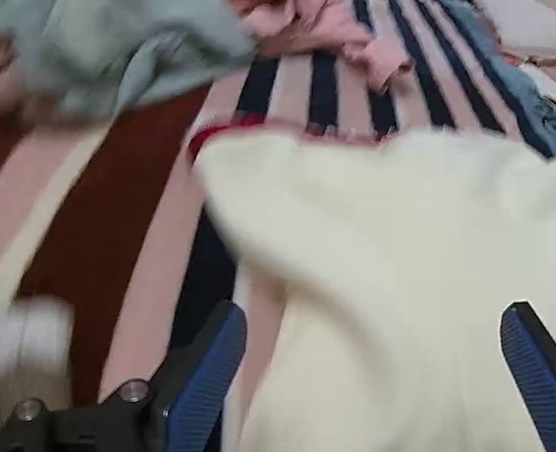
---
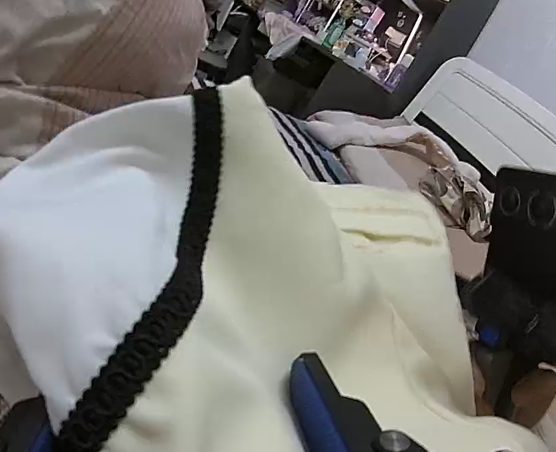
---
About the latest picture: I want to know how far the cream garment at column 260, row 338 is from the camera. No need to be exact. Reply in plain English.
The cream garment at column 260, row 338 sits about 12 centimeters away.

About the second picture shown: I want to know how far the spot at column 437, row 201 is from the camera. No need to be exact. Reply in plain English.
Somewhere near 115 centimeters.

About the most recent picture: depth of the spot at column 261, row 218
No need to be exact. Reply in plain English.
Around 14 centimeters.

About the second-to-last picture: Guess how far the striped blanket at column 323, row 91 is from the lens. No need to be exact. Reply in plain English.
Estimated at 43 centimeters.

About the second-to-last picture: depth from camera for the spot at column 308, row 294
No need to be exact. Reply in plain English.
22 centimeters, roughly.

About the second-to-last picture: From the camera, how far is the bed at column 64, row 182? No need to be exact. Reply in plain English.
The camera is 28 centimeters from the bed at column 64, row 182.

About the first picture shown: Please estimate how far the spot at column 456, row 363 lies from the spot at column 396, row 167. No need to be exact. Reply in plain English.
Close to 15 centimeters.

